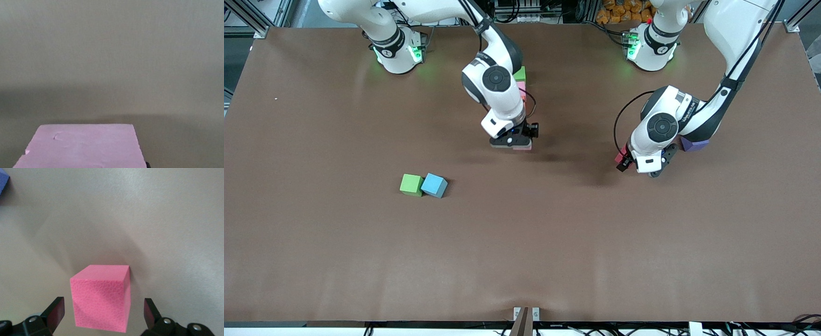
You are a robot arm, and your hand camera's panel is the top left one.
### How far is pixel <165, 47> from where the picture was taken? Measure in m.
Its depth is about 0.201 m.

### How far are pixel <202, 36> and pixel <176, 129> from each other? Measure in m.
About 0.079 m.

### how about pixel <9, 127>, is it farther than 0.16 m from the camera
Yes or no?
Yes

